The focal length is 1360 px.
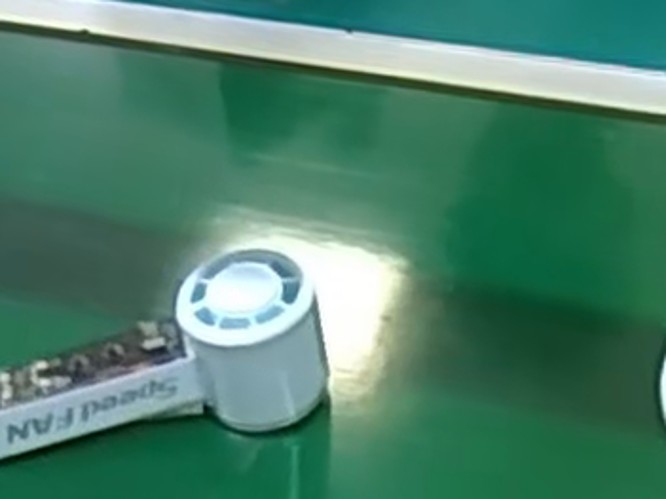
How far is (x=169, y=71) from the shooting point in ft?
3.277

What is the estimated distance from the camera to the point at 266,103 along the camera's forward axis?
0.973 metres

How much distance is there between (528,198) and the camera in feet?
4.283

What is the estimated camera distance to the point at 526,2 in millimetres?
900

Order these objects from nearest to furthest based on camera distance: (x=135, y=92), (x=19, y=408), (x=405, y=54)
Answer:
(x=19, y=408), (x=405, y=54), (x=135, y=92)

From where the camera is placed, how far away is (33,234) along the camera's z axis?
895 millimetres

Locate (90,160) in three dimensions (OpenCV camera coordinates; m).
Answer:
(-0.171, -0.062, 0.948)

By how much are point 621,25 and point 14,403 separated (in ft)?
1.609

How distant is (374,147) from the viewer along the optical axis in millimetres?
1274

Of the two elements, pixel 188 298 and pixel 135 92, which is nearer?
pixel 188 298

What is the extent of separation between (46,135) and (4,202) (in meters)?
0.067

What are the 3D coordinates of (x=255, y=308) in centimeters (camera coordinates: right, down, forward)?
(-3.2, 2.4, 56.5)

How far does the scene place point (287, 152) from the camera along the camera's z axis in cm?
101.0

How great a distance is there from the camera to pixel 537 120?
1282mm

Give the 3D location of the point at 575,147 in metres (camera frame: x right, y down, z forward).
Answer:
(0.229, -0.097, 1.288)

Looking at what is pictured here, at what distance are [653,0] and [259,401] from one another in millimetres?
443

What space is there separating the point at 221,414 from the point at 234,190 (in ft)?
1.266

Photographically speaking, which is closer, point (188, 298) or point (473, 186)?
point (188, 298)

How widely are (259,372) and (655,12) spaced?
43.4cm

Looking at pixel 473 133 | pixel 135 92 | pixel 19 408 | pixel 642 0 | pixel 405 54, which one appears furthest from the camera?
pixel 473 133

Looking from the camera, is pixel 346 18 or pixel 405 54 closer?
pixel 405 54

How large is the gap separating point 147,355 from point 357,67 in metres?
0.312

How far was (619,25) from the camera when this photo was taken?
2.869ft
